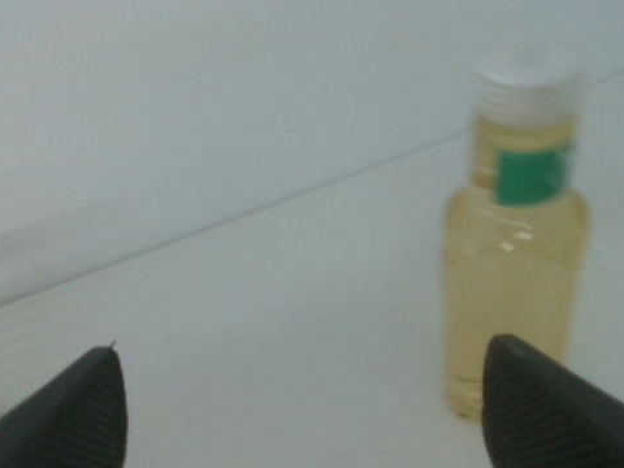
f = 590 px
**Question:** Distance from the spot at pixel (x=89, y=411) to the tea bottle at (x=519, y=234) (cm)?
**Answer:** ~20.7 cm

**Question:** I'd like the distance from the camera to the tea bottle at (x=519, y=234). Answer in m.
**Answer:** ~0.258 m

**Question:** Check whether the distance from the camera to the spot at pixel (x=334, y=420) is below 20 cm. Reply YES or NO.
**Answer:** NO

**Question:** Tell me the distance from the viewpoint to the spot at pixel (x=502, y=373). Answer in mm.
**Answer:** ~109 mm

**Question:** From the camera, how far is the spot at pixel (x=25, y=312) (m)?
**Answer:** ~0.482 m

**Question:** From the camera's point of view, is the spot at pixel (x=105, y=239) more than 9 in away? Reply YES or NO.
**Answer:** YES

